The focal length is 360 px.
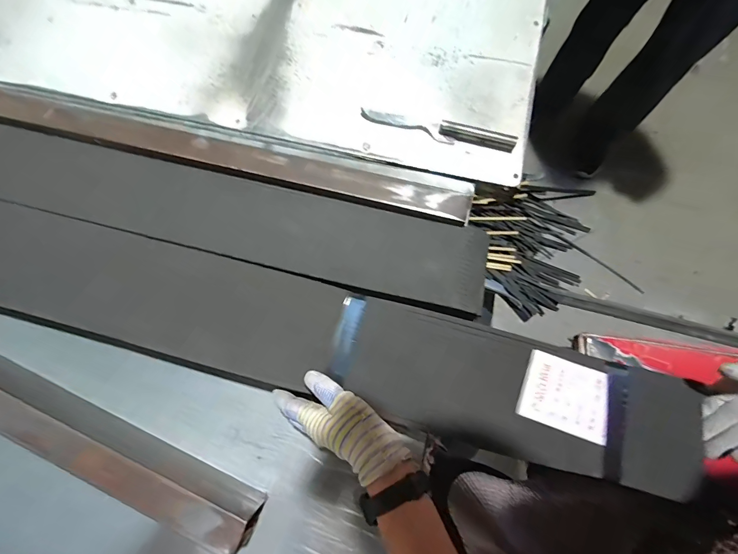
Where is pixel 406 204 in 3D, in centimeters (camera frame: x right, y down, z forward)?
(4.8, -9.2, 45.5)

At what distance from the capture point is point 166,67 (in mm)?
599

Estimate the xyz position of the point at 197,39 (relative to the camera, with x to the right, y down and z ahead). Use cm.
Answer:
(-29.8, -41.2, 61.9)

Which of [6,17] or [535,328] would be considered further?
[535,328]

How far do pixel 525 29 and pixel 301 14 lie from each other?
395mm

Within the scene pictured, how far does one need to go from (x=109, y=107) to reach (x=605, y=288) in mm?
1599

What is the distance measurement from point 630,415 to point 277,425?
16.58 inches

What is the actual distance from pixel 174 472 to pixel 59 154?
48.8cm

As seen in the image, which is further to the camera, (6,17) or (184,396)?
(6,17)

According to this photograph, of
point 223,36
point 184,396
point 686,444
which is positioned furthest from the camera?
point 223,36

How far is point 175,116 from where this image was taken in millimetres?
578

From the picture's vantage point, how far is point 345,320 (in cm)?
42.4

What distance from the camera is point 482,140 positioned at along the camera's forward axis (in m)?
0.558

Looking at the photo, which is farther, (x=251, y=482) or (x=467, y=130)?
(x=467, y=130)

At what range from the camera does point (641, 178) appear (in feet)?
5.379

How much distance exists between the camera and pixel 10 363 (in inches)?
18.85

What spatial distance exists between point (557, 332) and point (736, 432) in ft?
3.247

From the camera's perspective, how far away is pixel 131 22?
2.109 feet

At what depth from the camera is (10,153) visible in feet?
1.670

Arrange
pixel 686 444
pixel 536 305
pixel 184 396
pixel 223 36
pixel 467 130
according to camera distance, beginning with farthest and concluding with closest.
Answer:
1. pixel 536 305
2. pixel 223 36
3. pixel 467 130
4. pixel 184 396
5. pixel 686 444

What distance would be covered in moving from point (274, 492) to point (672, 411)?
47.1 cm

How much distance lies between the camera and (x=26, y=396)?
1.382 feet

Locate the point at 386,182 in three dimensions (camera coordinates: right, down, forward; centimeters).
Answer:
(2.3, -12.3, 46.5)
